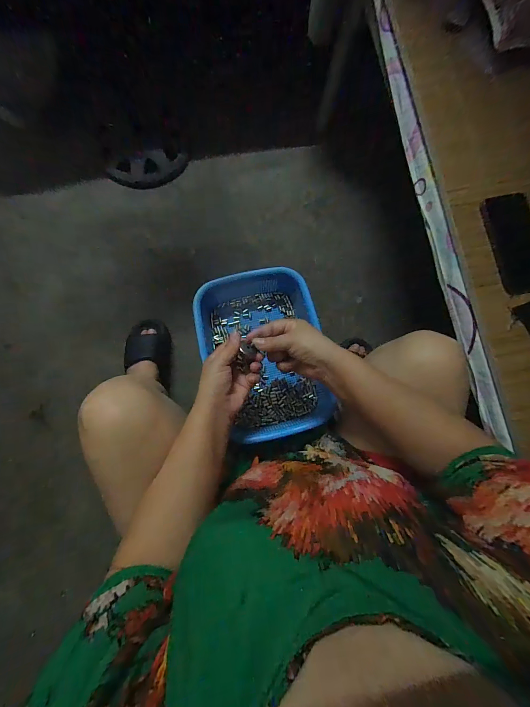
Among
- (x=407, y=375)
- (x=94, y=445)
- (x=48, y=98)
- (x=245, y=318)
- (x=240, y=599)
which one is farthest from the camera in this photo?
(x=48, y=98)

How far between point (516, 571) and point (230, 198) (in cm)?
104.2

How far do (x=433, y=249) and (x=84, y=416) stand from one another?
0.617 metres

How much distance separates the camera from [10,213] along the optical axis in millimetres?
854

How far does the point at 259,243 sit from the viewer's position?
100.4 centimetres

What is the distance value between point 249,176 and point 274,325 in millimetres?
729

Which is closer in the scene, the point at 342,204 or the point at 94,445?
the point at 94,445

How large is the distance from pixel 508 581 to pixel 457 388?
26.2 centimetres

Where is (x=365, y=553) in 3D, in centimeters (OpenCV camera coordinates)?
(7.1, 14.2, 21.7)

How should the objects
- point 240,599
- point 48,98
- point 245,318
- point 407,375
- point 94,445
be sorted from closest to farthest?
point 240,599 → point 94,445 → point 407,375 → point 245,318 → point 48,98

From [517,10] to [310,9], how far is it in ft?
1.527

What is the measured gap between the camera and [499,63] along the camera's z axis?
1.840 ft

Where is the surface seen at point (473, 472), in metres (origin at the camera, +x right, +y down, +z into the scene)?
(0.216, 0.123, 0.316)

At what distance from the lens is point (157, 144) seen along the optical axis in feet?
2.965

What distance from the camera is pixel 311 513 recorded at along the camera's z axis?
28.0 centimetres

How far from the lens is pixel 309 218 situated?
950mm

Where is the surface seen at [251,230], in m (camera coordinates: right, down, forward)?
(-0.043, -0.402, 0.999)

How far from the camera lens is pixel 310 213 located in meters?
0.947

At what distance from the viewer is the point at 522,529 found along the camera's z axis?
230 mm

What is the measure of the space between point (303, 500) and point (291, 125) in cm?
102.9

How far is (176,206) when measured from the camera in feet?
3.129

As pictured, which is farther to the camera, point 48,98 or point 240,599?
point 48,98

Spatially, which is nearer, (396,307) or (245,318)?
(245,318)
